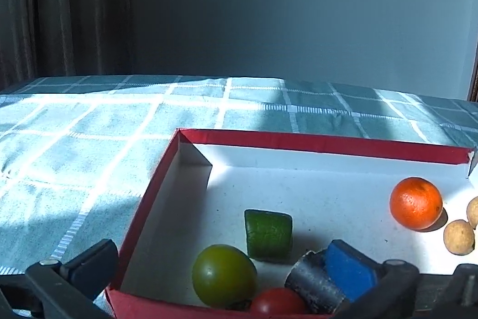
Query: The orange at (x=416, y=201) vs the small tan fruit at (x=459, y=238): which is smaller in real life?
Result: the small tan fruit
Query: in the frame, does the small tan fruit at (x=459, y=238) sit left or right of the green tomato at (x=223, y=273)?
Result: right
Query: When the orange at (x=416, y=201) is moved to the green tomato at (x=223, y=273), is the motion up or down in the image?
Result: down
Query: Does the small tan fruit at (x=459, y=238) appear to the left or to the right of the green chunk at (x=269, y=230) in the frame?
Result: right
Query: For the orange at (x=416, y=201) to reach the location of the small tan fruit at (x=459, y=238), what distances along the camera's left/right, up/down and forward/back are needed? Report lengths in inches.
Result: right by 1.2 inches, down by 1.1 inches, back by 0.8 inches
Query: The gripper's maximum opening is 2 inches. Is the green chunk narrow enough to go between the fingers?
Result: yep
